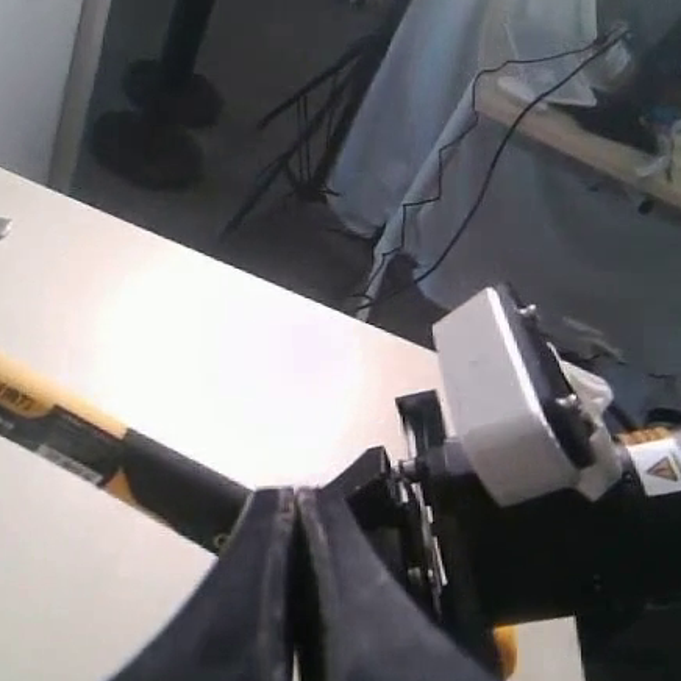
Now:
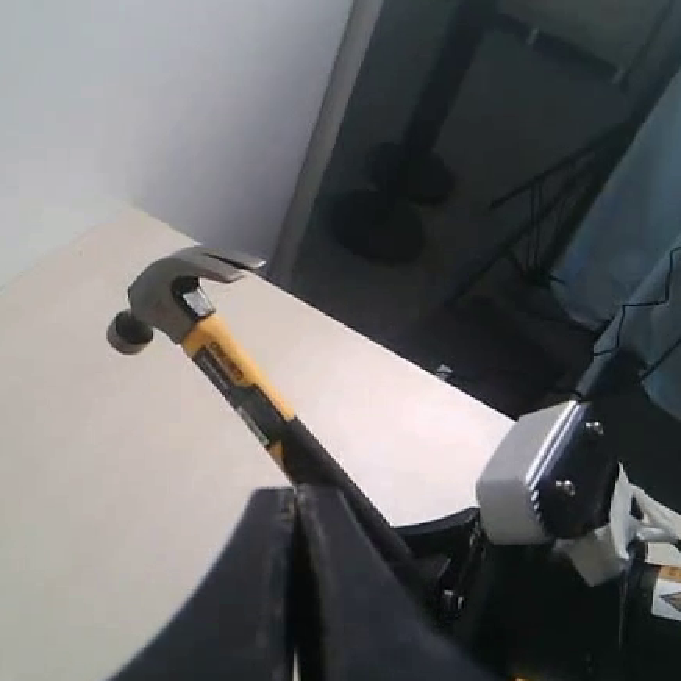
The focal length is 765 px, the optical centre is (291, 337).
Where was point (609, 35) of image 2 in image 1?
out of view
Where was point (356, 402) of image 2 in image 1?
[190, 315]
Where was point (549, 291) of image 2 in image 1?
[325, 204]
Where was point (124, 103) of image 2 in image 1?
out of view
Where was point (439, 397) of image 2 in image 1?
[273, 300]
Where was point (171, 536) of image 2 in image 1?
[9, 490]
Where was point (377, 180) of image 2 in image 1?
[141, 101]
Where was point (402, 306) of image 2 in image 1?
[188, 231]
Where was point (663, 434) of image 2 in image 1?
hidden
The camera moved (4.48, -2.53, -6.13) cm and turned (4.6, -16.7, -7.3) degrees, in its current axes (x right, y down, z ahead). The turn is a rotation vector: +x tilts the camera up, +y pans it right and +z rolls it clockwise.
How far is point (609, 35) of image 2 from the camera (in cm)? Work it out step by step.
Match in image 1: out of view, so can't triangulate
Depth ≈ 342.5 cm
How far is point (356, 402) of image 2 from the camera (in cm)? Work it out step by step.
Match in image 1: (190, 315)
Lens distortion: small
Corrected for the turn = (190, 315) rotated by (-4.6, 16.7, 7.3) degrees = (414, 378)
Parallax in x = 414 - 356 = 58 px
Pixels from centre = 414 - 291 = 123 px
Depth = (focal length * move right - pixels from centre * move ahead) / parallax = (765 * 4.48 - 123 * (-6.13)) / 58 = (3427.2 - (-753.99)) / 58 = 4181.19 / 58 = 72.1 cm
